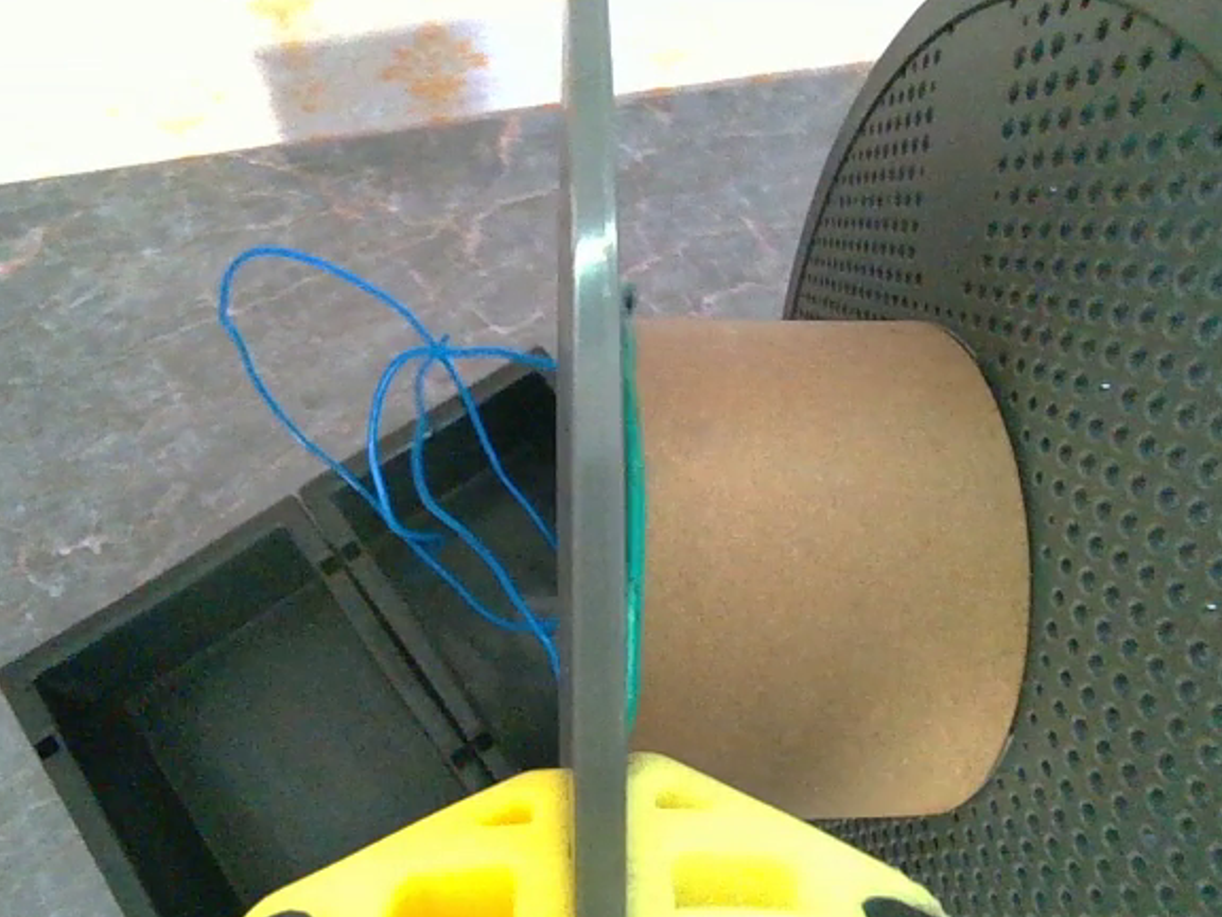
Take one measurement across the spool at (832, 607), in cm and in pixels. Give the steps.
Real span ~ 7.8 cm
Edge pixels: (830, 818), (835, 321)
Span in the image = sqrt((835 - 830)**2 + (818 - 321)**2) = 497 px
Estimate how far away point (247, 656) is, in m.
0.377
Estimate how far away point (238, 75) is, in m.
0.435
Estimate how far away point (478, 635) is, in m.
0.394
